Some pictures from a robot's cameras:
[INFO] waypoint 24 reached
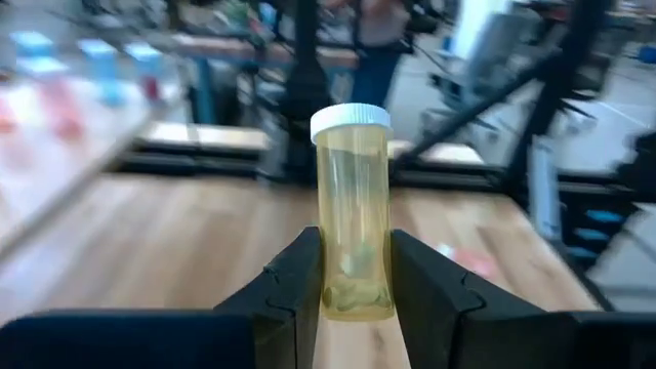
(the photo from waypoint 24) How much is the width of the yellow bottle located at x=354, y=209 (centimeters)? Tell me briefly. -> The yellow bottle located at x=354, y=209: about 2.1 cm.
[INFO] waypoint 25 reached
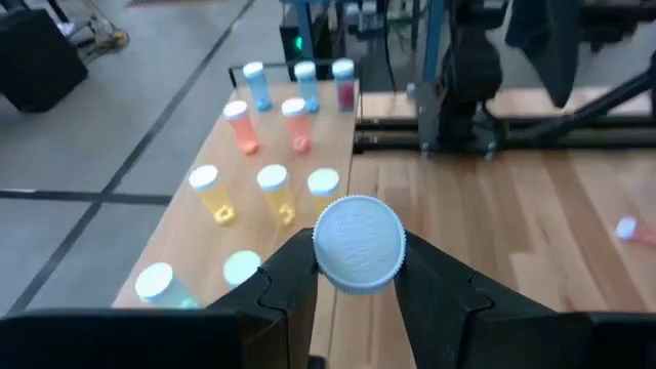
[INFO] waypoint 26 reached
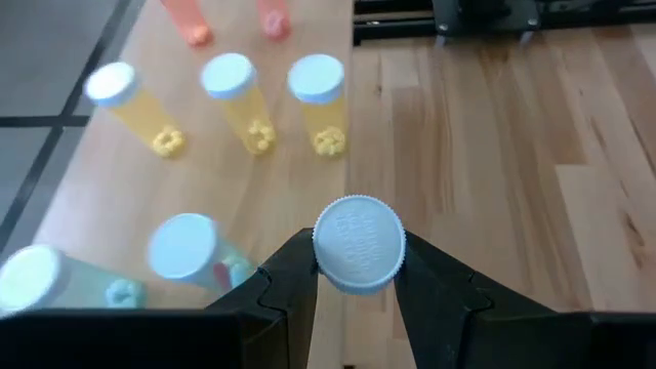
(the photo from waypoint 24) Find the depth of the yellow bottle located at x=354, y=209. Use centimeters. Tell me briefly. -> 10.1 cm or so.
